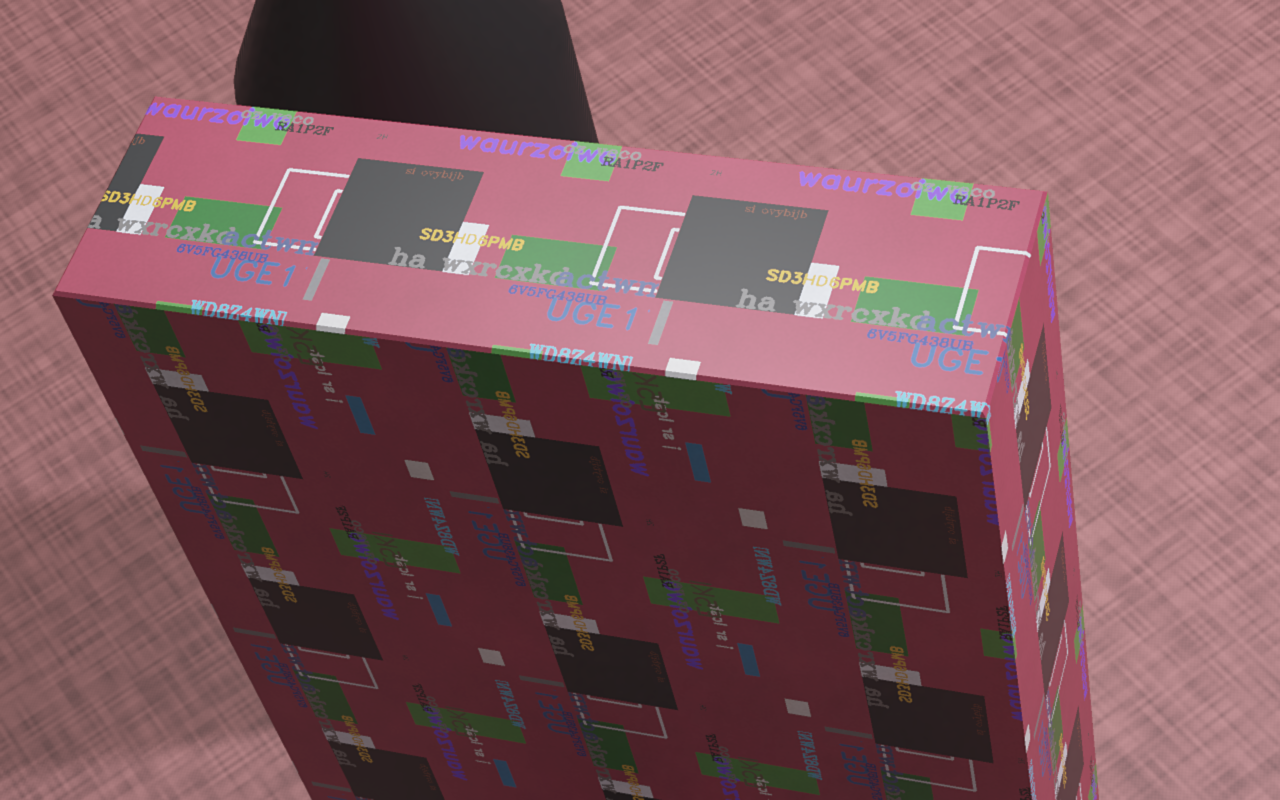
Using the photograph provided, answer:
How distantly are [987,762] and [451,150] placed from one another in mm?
183

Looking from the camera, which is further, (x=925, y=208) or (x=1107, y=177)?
(x=1107, y=177)

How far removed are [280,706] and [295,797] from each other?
163 millimetres

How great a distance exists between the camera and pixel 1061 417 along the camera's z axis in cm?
62.4

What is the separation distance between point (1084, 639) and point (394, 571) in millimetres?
172

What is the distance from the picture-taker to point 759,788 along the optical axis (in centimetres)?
68.7

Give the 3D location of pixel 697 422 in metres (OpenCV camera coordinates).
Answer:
(0.011, 0.004, 0.570)

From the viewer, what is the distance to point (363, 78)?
0.702 m

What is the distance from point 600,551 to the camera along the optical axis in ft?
2.034

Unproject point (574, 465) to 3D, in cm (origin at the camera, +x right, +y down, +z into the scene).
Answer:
(-1.4, 1.4, 59.5)

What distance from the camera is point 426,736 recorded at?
2.350 ft

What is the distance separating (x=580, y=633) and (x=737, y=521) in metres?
0.072

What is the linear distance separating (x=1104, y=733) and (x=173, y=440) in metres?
0.335

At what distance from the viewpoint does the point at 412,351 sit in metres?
0.579

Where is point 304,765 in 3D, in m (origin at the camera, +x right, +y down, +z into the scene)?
(-0.088, 0.096, 0.750)

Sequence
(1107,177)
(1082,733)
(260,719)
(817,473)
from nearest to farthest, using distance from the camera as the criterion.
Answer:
1. (817,473)
2. (1082,733)
3. (260,719)
4. (1107,177)

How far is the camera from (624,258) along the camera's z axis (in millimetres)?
579

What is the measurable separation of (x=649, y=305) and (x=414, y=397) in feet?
0.184

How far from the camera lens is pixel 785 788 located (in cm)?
68.3

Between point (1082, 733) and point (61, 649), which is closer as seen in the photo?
point (1082, 733)

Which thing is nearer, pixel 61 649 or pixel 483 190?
pixel 483 190

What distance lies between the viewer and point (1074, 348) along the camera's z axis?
3.076 feet

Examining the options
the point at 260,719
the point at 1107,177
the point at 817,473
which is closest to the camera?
the point at 817,473
